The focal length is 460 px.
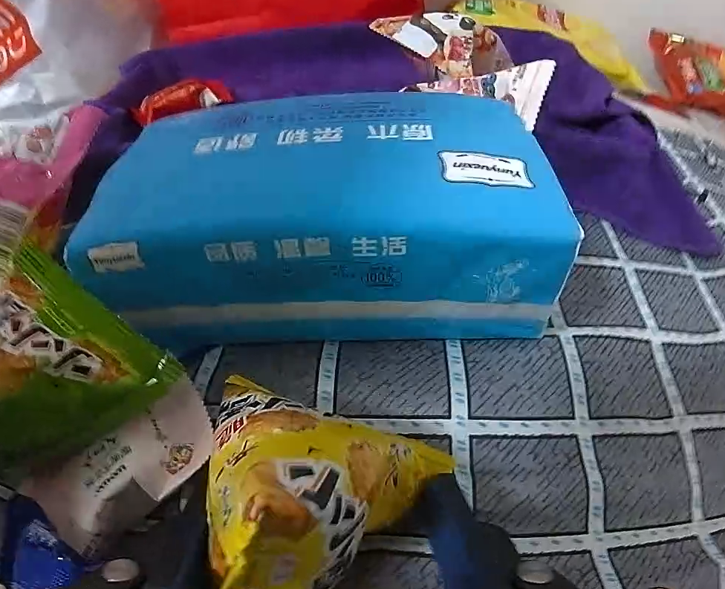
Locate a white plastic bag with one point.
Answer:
[0, 25]

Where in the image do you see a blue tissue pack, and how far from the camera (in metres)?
(319, 211), 0.120 metres

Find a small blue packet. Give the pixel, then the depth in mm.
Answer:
(37, 560), 79 mm

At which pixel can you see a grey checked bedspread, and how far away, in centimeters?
(654,456), 12.3 centimeters

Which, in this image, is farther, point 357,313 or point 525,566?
point 357,313

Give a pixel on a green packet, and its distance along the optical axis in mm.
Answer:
[52,382], 101 mm

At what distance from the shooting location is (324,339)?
0.158 m

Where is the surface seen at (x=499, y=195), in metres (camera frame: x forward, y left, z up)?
(0.122, -0.038, 0.028)

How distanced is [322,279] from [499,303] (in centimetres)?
5.5

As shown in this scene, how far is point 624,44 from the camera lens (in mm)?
414

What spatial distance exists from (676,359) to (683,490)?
0.054 metres

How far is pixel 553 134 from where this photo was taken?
0.187 meters

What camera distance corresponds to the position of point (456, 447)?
0.427 ft

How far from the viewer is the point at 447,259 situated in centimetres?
12.4

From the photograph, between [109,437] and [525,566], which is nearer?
[525,566]

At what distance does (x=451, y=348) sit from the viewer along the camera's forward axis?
155 millimetres

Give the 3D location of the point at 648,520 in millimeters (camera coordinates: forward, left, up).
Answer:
(109, -91, -65)

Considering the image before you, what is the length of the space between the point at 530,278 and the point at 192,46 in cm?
35.6

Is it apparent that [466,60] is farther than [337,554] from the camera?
Yes

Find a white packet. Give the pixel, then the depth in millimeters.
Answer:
[126, 471], 109 millimeters

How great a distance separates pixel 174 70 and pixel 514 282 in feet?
1.127

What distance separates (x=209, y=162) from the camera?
0.137m

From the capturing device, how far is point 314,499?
71 mm
